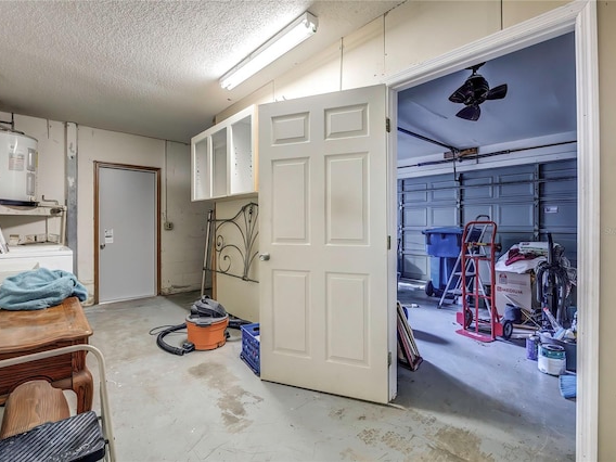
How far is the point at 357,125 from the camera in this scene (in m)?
2.11

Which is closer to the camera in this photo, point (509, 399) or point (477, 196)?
point (509, 399)

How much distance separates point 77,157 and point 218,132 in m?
2.44

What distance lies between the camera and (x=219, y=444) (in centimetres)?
168

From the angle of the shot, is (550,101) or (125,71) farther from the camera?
(550,101)

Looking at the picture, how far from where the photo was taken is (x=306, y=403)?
209 cm

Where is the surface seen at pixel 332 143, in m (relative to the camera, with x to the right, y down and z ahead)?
(0.17, -0.62, 2.17)

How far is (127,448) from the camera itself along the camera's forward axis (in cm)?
164

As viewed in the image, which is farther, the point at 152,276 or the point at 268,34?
the point at 152,276

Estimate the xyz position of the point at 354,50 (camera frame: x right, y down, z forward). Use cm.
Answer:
(35, -139, 238)

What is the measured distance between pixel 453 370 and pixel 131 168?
5133mm

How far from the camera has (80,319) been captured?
1.46 metres

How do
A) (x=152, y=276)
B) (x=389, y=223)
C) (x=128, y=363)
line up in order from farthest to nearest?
(x=152, y=276)
(x=128, y=363)
(x=389, y=223)

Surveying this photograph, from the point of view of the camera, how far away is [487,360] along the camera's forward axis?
285cm

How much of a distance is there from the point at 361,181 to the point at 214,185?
225cm

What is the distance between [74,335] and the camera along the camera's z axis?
1.26 meters

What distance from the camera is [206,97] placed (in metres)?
3.57

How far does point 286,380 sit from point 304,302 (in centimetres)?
62

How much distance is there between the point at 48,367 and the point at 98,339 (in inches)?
88.9

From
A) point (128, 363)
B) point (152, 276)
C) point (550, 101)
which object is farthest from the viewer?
point (152, 276)

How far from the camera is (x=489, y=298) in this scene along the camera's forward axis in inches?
141

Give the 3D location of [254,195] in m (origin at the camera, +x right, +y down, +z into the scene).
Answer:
(-0.59, -0.38, 3.30)

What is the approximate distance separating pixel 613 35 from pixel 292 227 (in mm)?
1910
